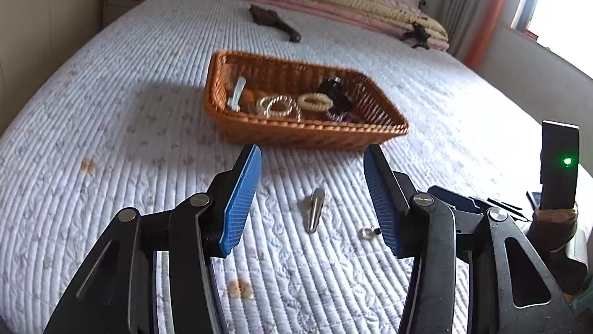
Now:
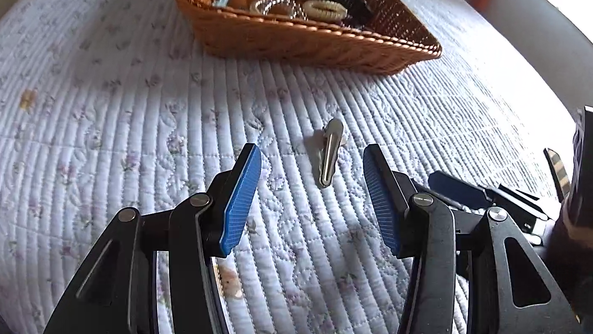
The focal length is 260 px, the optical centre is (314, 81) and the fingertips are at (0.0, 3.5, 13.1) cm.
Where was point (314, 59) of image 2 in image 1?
[307, 144]
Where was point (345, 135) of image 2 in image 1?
[327, 199]
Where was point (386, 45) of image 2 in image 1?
[358, 132]
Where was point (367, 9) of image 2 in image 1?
[348, 100]
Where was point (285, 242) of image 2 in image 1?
[283, 266]
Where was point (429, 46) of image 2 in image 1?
[396, 126]
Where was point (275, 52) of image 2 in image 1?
[276, 140]
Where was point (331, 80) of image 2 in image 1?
[320, 159]
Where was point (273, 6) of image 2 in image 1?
[274, 103]
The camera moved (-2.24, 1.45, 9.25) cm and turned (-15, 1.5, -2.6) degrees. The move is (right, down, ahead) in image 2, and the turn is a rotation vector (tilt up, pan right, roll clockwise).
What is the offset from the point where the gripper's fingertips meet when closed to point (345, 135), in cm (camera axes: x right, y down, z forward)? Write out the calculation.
In image 1: (327, 199)
Lens distortion: small
With the camera's turn undone = (327, 199) rotated by (15, -1.5, 2.6) degrees = (316, 124)
Parallax in x = 316 - 345 = -29 px
Pixels from centre = 316 - 314 = 2 px
Depth = (focal length * move right - pixels from centre * move ahead) / parallax = (260 * (-2.24) - 2 * 9.25) / (-29) = (-582.4 - 18.5) / (-29) = -600.9 / (-29) = 20.7 cm
Right of the camera = (x - centre x) * depth / focal length = (345 - 314) * 20.7 / 260 = 2.5 cm
Down from the camera = (y - centre y) * depth / focal length = (135 - 81) * 20.7 / 260 = 4.3 cm
Offset = (right, down, depth) - fingertips = (2.5, 4.3, 20.7) - (0.0, 3.5, 13.1) = (2.5, 0.8, 7.6) cm
Between the fingers? no
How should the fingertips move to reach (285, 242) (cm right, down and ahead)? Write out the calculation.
In image 1: (283, 266)
Lens distortion: too large to triangulate
Depth: about 13.5 cm
Right of the camera: about -1.7 cm
Down from the camera: about 9.7 cm
Offset = (right, down, depth) - fingertips = (-1.7, 9.7, 13.5) - (0.0, 3.5, 13.1) = (-1.7, 6.2, 0.4) cm
Between the fingers? no
